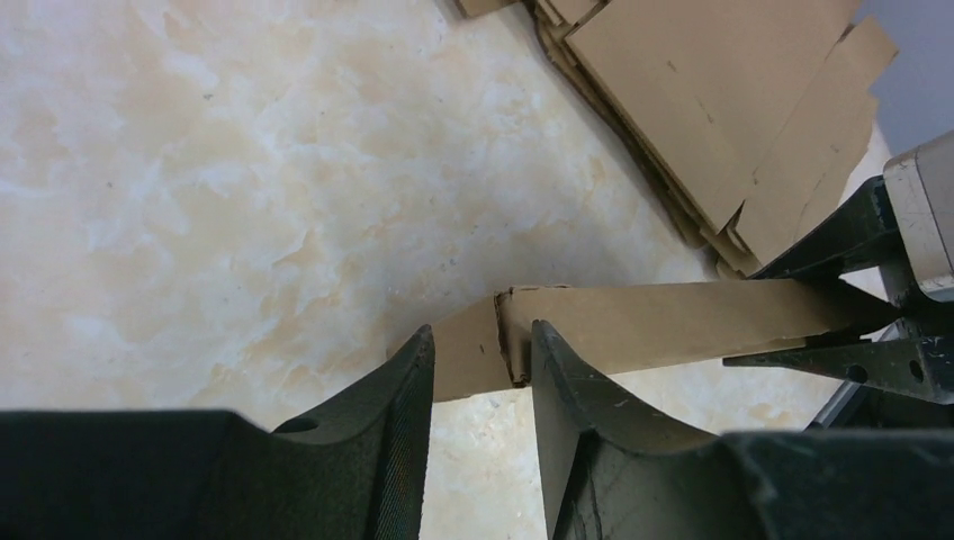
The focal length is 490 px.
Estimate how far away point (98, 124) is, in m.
0.225
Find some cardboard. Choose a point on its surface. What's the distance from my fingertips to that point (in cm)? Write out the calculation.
Where the fingertips would meet: pixel (485, 333), depth ≈ 14.9 cm
Cardboard: pixel (640, 326), depth ≈ 17.2 cm
Forward = object depth − fingertip depth = 17.2 − 14.9 = 2.3 cm
Right of the fingertips ≈ 5.5 cm
Down from the fingertips ≈ 0.1 cm
Distance = √(forward² + right² + down²) = √(2.3² + 5.5² + 0.1²) = 6.0 cm
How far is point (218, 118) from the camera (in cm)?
24.9
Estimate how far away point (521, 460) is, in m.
0.291
